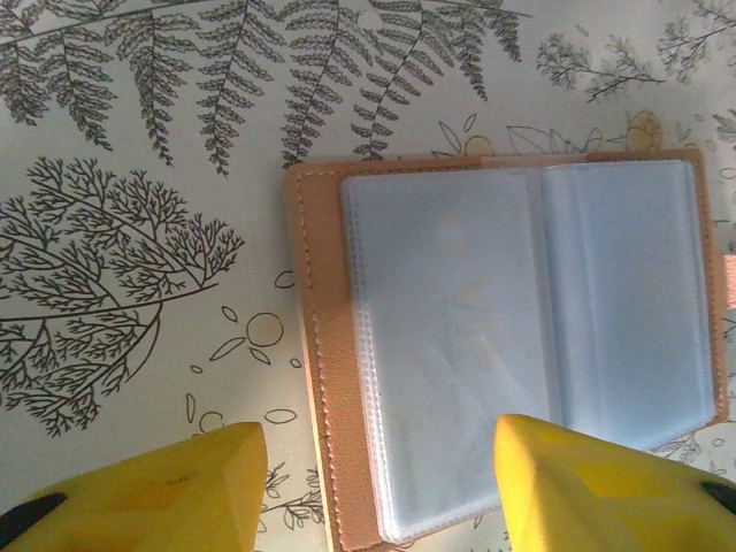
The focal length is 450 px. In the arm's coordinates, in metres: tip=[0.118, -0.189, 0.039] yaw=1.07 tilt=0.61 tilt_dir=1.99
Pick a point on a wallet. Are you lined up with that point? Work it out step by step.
Wallet: at (550, 288)
Spot straight below the gripper: (346, 414)
Offset right in the image ≈ 0.063 m
Offset up in the image ≈ 0.031 m
Image right, in the arm's axes = (cos(yaw), sin(yaw)) = (cos(1.07), sin(1.07)) = (0.480, 0.877)
Image up, in the arm's axes = (-sin(yaw), cos(yaw)) = (-0.877, 0.480)
Move = offset right * image right + offset up * image up = 0.063 * (0.480, 0.877) + 0.031 * (-0.877, 0.480) = (0.003, 0.070) m
Target = tip + move = (0.118, -0.189) + (0.003, 0.070) = (0.121, -0.119) m
Length of the move = sqrt(0.003^2 + 0.070^2) = 0.070 m
Lined up (within 0.02 m)? 0.070 >= 0.02, so no
